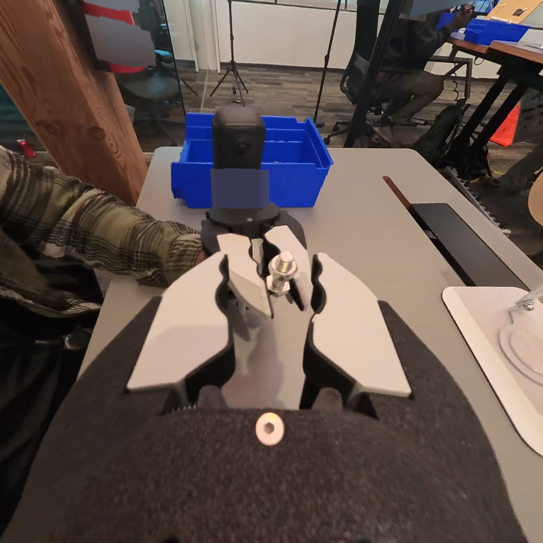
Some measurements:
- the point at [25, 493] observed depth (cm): 4.3
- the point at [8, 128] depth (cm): 206.8
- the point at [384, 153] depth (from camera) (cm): 67.5
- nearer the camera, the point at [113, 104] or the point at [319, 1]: point at [113, 104]
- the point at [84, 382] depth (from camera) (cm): 6.1
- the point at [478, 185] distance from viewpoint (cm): 207.7
